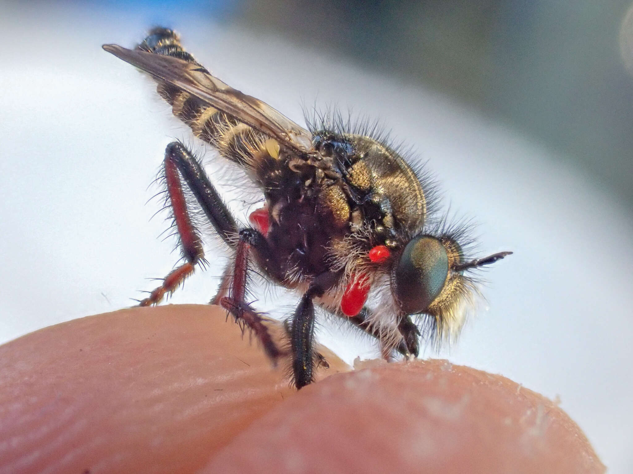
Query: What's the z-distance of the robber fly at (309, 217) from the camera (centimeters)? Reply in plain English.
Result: The range from the camera to the robber fly at (309, 217) is 2.2 cm.
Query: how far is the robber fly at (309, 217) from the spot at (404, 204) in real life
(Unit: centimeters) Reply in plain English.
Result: The vector from the spot at (404, 204) to the robber fly at (309, 217) has a length of 0.3 cm.
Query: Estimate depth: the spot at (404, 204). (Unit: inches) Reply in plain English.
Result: In this image, the depth of the spot at (404, 204) is roughly 0.9 in.
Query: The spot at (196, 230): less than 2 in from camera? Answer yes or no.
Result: Yes.
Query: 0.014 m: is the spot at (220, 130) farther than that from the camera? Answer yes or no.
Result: Yes.
